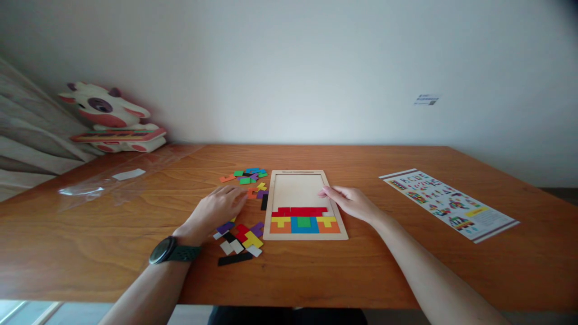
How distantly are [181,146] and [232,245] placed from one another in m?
0.655

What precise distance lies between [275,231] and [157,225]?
27.9 centimetres

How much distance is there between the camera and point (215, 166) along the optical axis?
52.6cm

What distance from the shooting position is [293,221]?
32.7 cm

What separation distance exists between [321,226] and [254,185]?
0.233 m

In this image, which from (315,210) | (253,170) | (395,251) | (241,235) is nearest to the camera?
(395,251)

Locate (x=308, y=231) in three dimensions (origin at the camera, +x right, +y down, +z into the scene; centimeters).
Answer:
(4.8, 19.8, 30.6)

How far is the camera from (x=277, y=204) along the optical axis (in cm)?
36.7

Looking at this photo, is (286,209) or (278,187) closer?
(286,209)

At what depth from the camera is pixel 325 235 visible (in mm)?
298

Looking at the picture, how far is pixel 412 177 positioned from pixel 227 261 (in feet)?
1.980

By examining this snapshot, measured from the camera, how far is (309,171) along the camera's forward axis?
0.487m

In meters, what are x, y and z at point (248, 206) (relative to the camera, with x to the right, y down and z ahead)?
(-0.100, 0.152, 0.367)

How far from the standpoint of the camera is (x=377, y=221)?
265 mm

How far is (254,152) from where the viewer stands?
0.609m

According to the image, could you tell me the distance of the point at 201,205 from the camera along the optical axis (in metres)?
0.293

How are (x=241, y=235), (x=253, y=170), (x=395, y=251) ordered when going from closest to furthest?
(x=395, y=251) < (x=241, y=235) < (x=253, y=170)

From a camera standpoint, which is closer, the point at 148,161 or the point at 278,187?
the point at 278,187

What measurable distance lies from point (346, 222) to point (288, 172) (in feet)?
0.827

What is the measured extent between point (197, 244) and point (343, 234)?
28.8 centimetres

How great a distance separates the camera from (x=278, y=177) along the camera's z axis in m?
0.460

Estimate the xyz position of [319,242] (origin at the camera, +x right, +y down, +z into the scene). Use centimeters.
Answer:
(6.8, 21.6, 28.6)

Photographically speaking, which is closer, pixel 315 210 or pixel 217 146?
pixel 315 210
